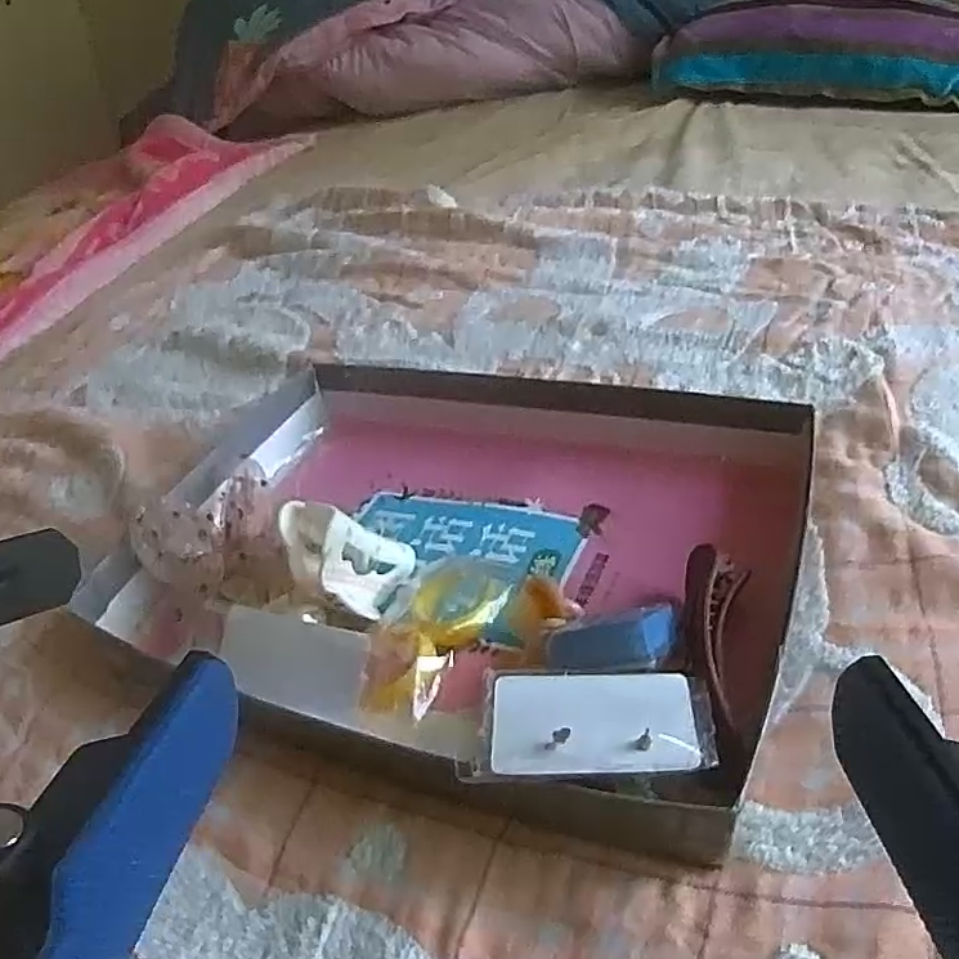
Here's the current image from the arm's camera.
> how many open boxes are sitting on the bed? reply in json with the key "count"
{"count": 1}
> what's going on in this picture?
an open shallow box holding small items like a hair clip, a white card with two studs and some plastic-wrapped things sits on a patterned bed cover, with gripper fingers at the edges of the view.
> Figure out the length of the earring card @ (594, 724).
70 mm.
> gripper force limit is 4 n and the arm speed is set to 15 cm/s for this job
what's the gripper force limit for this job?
the gripper force limit is 4 n.
